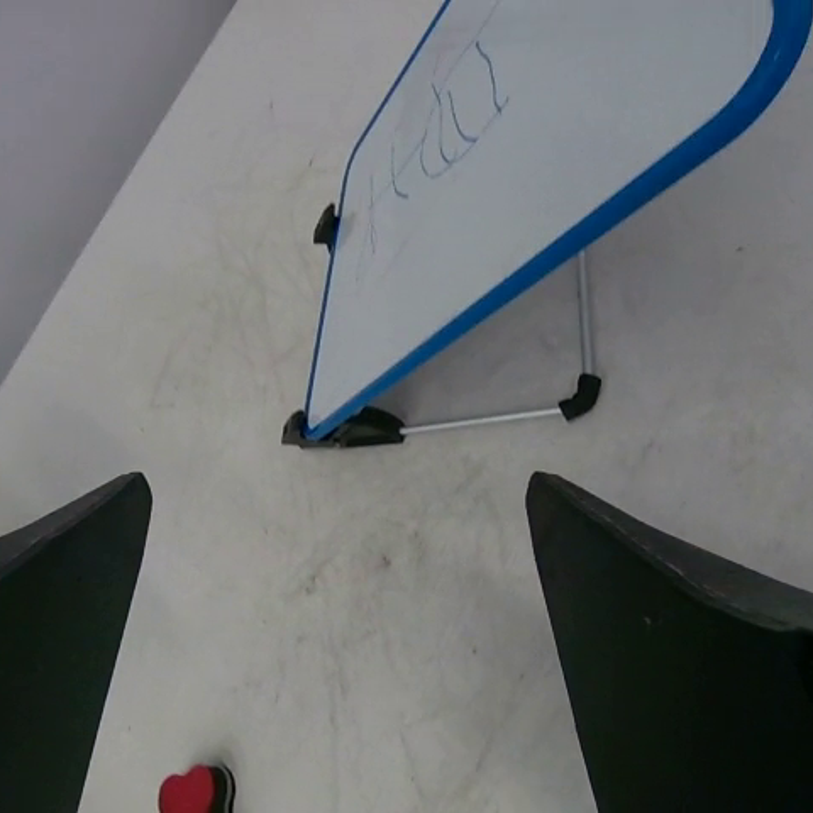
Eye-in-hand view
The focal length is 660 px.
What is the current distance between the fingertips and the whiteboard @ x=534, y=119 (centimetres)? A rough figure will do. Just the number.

15

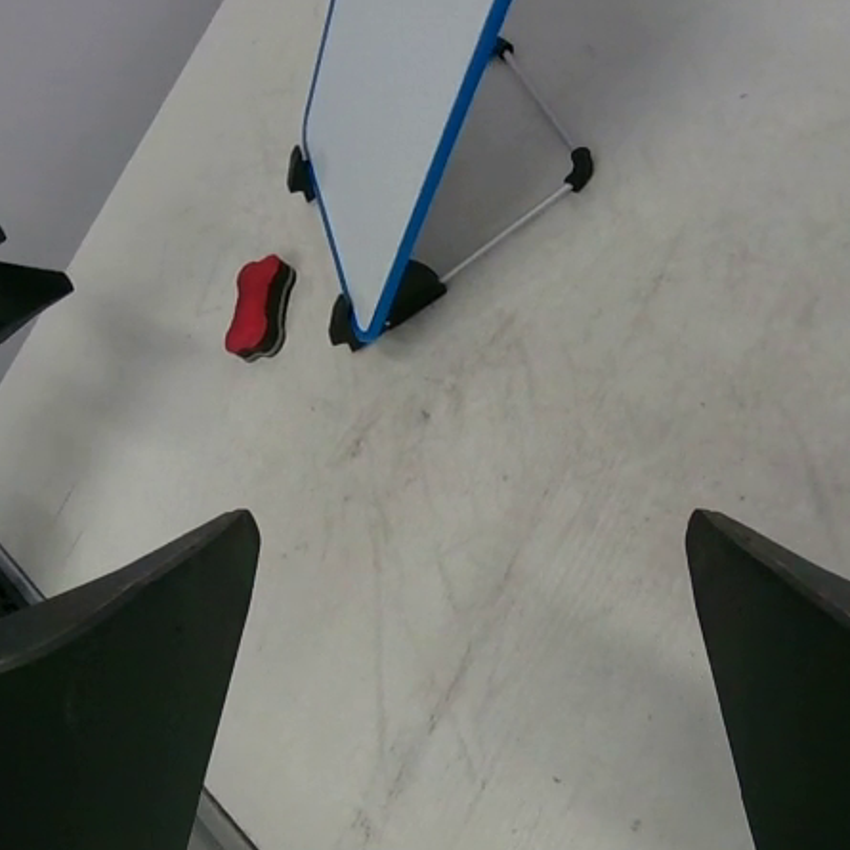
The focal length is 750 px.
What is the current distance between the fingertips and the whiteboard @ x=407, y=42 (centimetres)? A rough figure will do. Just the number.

30

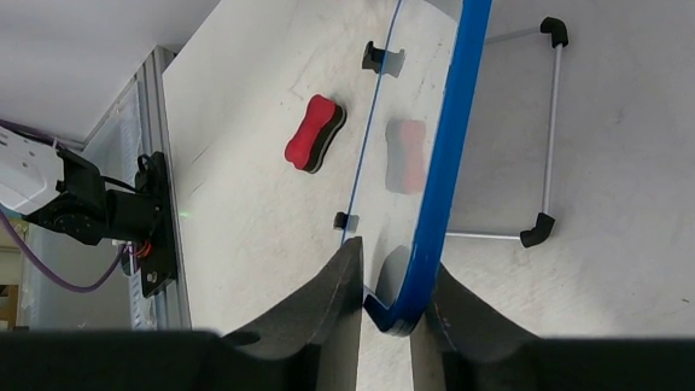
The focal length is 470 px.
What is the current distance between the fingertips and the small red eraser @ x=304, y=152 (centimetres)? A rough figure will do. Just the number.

31

